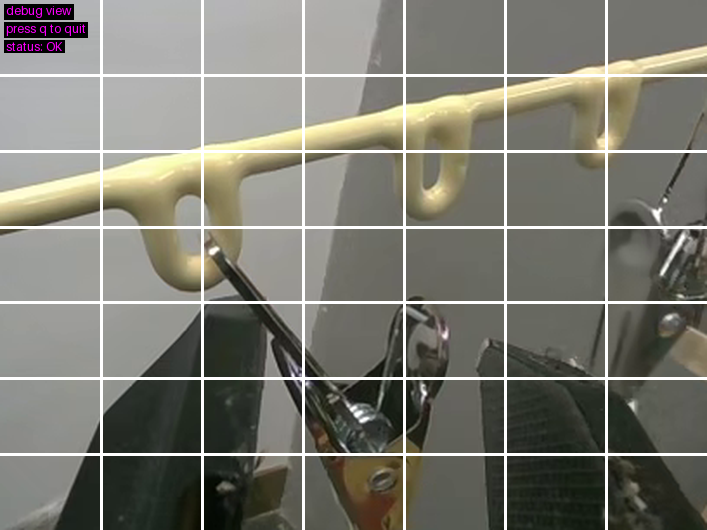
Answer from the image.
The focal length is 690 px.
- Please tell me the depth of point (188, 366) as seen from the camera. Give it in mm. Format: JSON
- {"estimate_mm": 78}
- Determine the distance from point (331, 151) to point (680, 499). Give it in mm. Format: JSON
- {"estimate_mm": 72}
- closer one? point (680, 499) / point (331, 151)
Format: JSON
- {"estimate": "point (680, 499)"}
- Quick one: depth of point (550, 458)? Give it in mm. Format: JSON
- {"estimate_mm": 79}
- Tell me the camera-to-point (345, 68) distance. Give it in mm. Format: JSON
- {"estimate_mm": 814}
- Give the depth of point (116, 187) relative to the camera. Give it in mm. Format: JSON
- {"estimate_mm": 90}
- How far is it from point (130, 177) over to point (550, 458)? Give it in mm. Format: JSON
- {"estimate_mm": 64}
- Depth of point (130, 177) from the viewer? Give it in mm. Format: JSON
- {"estimate_mm": 92}
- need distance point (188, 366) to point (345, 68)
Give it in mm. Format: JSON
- {"estimate_mm": 774}
